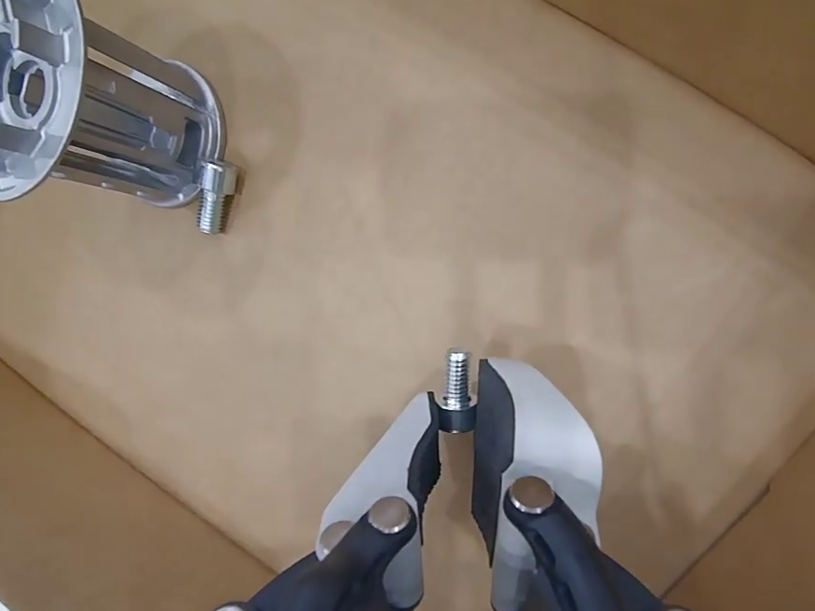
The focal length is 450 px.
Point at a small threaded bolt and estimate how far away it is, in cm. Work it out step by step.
Location: (457, 389)
Edge pixels: (456, 348), (456, 432)
Span in the image = 432 − 348 = 84 px
Physical span ≈ 2.2 cm
Depth = focal length × physical span / span in the image = 450 × 2.2 / 84 = 11.8 cm
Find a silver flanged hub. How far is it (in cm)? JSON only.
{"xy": [12, 106], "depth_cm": 8.5}
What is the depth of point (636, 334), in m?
0.121
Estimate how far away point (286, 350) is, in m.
0.146
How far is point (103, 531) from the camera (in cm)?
14.6
